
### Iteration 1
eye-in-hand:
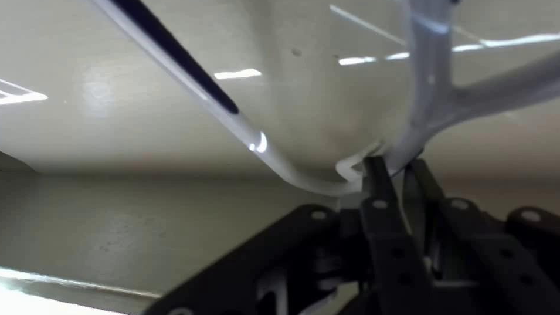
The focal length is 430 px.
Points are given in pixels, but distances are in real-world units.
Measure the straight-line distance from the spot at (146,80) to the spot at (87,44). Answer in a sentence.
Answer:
It comes to 2.8 cm.
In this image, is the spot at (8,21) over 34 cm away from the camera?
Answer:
no
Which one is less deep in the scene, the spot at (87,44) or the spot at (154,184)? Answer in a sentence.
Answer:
The spot at (87,44) is closest.
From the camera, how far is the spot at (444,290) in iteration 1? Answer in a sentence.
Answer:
It's about 9.2 cm away.

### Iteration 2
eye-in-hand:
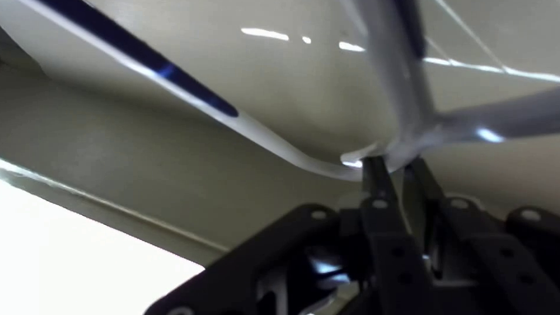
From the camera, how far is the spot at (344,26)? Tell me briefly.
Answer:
Approximately 17.8 cm.
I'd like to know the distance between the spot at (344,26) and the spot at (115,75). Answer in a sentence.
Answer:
It's about 20.6 cm.
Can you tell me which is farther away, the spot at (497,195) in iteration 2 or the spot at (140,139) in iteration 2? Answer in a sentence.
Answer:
The spot at (140,139) in iteration 2 is deeper.
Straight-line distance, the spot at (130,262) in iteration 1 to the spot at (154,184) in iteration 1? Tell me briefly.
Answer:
About 5.5 cm.
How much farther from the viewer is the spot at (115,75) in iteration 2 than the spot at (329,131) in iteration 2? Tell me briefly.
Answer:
By about 7.3 cm.
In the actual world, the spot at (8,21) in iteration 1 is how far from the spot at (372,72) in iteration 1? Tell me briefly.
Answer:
15.7 cm or so.
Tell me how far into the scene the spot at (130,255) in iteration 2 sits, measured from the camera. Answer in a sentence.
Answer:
The camera is 29.6 cm from the spot at (130,255) in iteration 2.
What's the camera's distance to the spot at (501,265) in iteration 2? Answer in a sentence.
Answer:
The camera is 9.0 cm from the spot at (501,265) in iteration 2.
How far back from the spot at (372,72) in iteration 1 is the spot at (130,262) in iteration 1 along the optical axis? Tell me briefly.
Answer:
13.2 cm, approximately.
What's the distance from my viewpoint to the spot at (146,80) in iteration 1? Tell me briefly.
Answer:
Roughly 20.6 cm.
